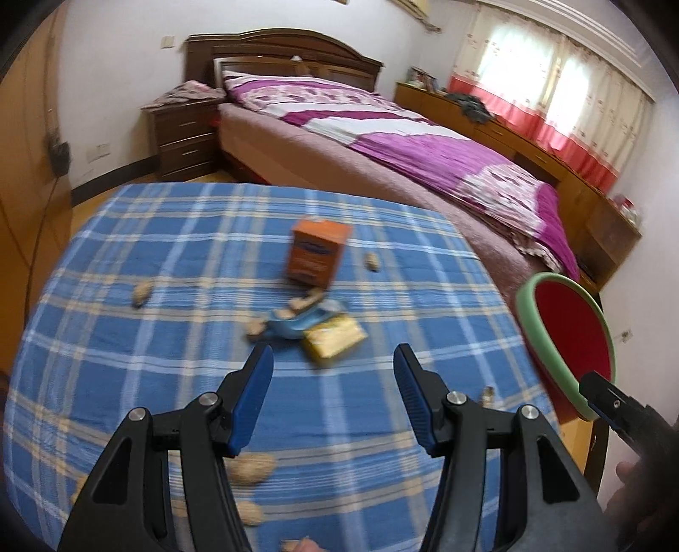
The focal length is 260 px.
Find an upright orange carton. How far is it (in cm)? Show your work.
Location: (318, 255)
Edges: (309, 287), (324, 219)
Span in the image = √((324 − 309)² + (287 − 219)²) = 70 px
Real span ≈ 6.2 cm
Depth = focal length × real span ÷ span in the image = 260 × 6.2 ÷ 70 = 23.0 cm
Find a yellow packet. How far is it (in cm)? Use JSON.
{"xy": [335, 337], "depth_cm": 19.2}
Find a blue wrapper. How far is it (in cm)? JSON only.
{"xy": [297, 325], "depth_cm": 19.9}
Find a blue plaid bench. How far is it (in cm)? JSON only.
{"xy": [170, 271], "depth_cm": 21.6}
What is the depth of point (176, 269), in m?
0.220
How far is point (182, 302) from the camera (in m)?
0.198
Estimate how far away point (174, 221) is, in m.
0.267
